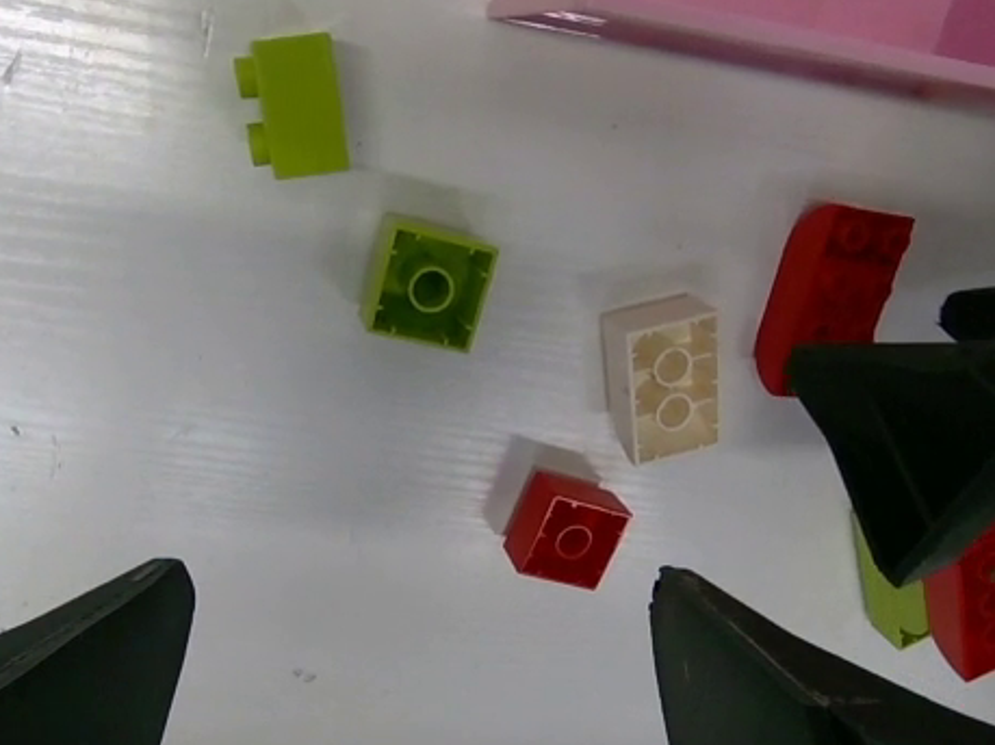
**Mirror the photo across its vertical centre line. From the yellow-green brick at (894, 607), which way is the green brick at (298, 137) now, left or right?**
right

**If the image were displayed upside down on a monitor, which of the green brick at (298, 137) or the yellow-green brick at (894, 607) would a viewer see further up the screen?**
the yellow-green brick

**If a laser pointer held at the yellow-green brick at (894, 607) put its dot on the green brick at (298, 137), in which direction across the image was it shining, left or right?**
left

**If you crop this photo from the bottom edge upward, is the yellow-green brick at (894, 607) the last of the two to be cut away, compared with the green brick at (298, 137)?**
no

